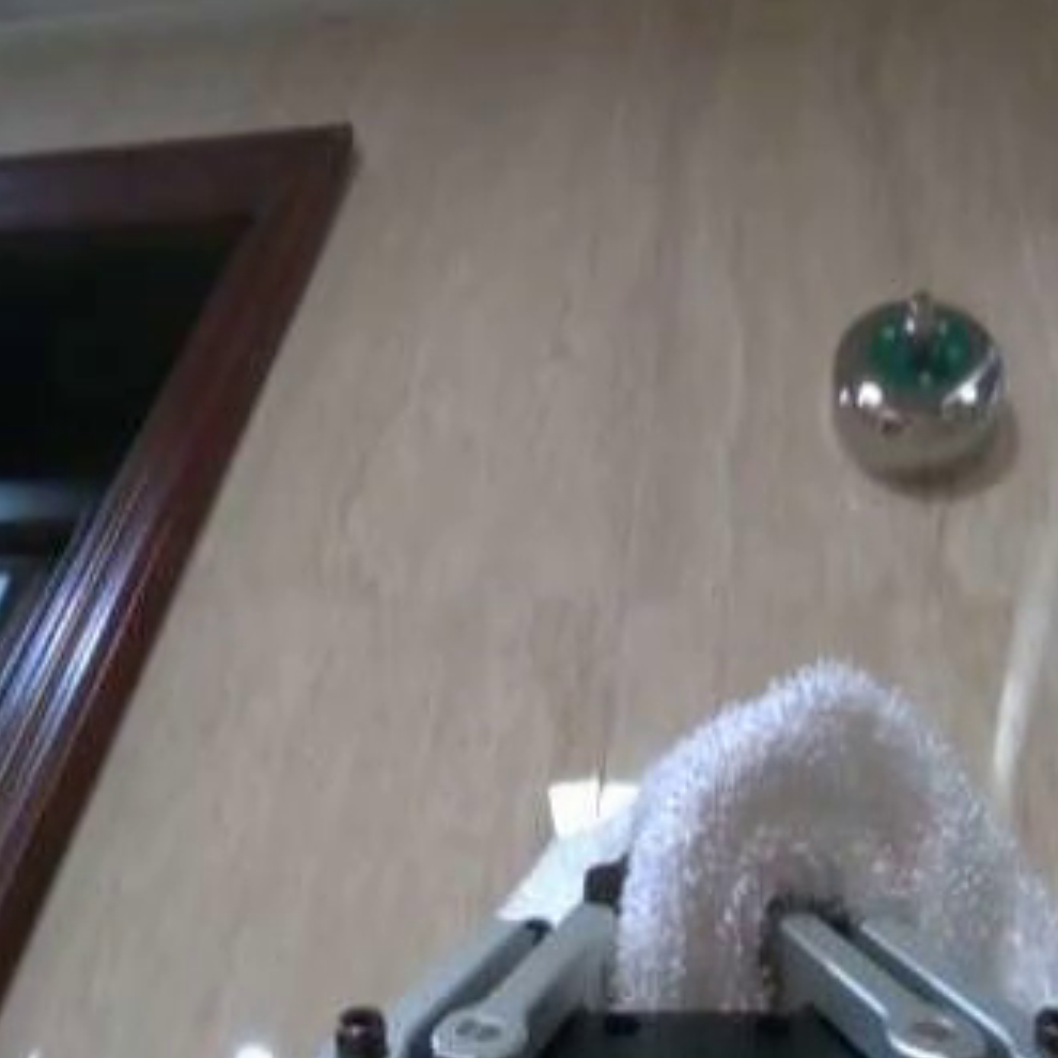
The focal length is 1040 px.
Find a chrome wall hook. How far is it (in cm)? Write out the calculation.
Location: (915, 386)
Opposite edges: (835, 386), (1001, 386)
Size in pixels = 1001 - 835 = 166 px
Physical size ≈ 8.2 cm
Distance from the camera = focal length * physical size / size in pixels = 1040 * 8.2 / 166 = 51.4 cm
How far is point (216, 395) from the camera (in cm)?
62.4
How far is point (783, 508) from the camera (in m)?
0.518
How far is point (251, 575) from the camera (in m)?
0.545
